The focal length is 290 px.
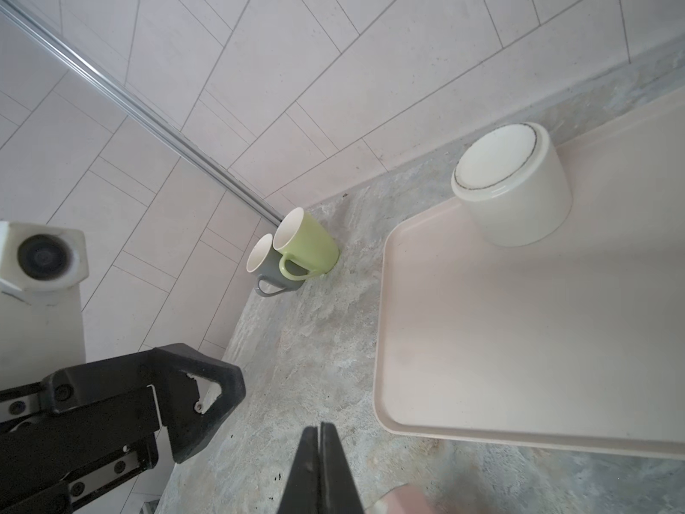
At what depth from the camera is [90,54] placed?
57.0 centimetres

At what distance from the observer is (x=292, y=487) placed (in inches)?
2.51

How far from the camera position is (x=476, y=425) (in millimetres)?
261

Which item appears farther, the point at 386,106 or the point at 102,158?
the point at 102,158

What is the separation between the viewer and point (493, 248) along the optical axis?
13.44 inches

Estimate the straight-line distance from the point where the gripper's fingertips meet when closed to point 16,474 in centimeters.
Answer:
15.6

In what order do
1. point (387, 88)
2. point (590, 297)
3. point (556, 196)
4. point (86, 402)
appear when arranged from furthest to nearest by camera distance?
point (387, 88) > point (556, 196) > point (590, 297) > point (86, 402)

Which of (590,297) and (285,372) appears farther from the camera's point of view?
(285,372)

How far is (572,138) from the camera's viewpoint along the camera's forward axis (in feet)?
1.136

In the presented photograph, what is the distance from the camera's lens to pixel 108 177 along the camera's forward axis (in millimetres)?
625

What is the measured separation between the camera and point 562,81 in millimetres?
398

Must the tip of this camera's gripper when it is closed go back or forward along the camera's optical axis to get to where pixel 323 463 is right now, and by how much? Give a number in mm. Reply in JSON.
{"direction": "back", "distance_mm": 20}

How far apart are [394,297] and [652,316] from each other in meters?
0.237

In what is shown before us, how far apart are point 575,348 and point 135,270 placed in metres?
0.788

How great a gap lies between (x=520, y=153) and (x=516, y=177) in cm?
2.2

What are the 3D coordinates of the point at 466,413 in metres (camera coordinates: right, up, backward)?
(0.114, -0.137, -0.272)

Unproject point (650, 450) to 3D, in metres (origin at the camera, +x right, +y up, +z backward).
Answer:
(0.194, -0.114, -0.192)

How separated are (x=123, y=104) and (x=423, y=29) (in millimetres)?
657

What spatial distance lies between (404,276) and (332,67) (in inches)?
12.51

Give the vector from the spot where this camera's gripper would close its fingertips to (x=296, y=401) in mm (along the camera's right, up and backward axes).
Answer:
(-68, -157, -347)

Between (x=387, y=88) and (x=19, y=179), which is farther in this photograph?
(x=19, y=179)

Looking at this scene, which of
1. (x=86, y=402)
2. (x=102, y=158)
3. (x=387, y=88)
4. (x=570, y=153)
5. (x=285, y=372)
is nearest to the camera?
(x=86, y=402)

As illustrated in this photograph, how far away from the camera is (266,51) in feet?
1.527

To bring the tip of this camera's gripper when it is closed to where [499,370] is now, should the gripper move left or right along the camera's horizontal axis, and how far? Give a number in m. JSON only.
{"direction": "right", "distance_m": 0.150}

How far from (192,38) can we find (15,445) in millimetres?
567

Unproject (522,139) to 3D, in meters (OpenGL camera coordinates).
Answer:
(0.160, 0.097, -0.277)

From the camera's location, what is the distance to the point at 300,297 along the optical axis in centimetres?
58.3
